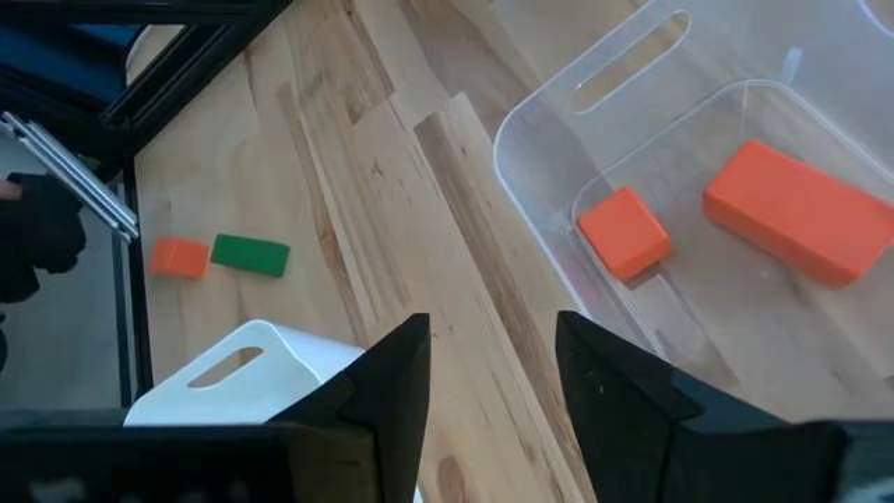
Gripper needs to go left or right to reach the orange block at (625, 235)? Tell me briefly.
=> Right, that's it.
quick check: the green block at (246, 253) left or right of the tool tip
Tell me briefly.
=> My answer: left.
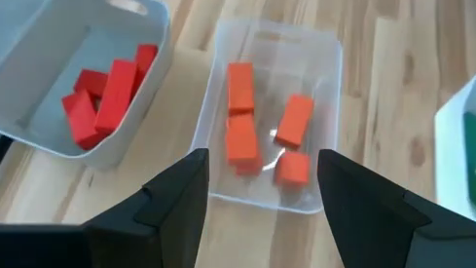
Gripper needs to go left or right to reach the orange block at (300, 105)? Tell me briefly.
=> Right, that's it.
quick check: the red block at (123, 74) left or right of the tool tip
Tell me briefly.
=> My answer: left.
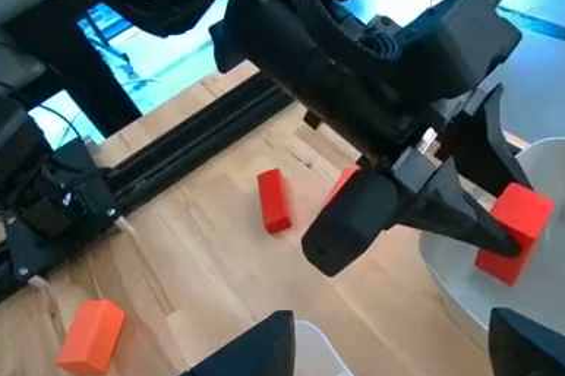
Gripper needs to go left or right to reach the red block at (274, 196)? Tell me briefly.
=> Left, that's it.
quick check: the orange block at (91, 340) left or right of the tool tip
Tell me briefly.
=> My answer: left.
